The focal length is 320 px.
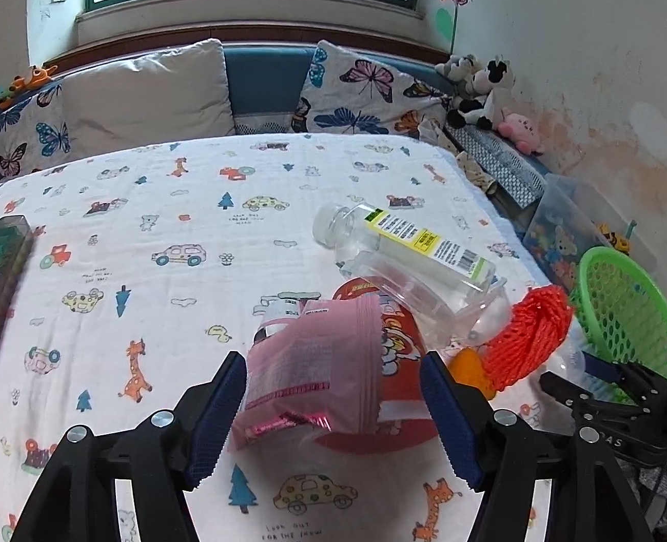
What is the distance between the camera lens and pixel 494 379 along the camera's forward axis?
0.203 m

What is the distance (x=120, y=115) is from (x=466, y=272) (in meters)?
1.053

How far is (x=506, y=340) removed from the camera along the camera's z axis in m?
0.213

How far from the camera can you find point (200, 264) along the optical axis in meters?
0.270

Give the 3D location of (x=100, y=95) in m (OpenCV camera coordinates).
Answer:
(-0.746, -0.570, 0.688)

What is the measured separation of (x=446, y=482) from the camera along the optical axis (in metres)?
0.174

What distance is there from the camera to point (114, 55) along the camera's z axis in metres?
0.890

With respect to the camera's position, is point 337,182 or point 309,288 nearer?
point 309,288

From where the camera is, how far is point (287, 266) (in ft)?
0.936

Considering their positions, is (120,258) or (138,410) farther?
(120,258)

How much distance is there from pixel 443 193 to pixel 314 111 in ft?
2.535

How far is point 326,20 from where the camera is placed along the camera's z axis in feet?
4.490

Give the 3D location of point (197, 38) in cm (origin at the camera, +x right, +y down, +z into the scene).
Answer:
(-58.2, -100.5, 99.5)

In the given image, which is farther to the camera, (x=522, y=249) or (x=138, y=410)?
(x=522, y=249)

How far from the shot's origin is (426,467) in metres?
0.181

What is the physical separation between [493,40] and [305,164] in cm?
136.4

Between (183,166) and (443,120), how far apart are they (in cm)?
112.5
